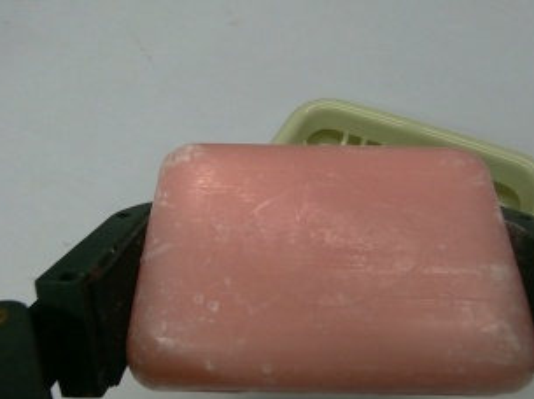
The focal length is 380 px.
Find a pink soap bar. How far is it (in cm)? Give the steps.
Pixel: (330, 282)
Opposite edges: (141, 266), (516, 272)
Span in the image = sqrt((516 - 141)**2 + (272 - 266)**2) = 375 px
Actual span ~ 7.1 cm
Distance = focal length * actual span / span in the image = 380 * 7.1 / 375 = 7.2 cm
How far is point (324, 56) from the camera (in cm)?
26.0
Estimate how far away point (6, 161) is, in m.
0.237
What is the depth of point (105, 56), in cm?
28.6
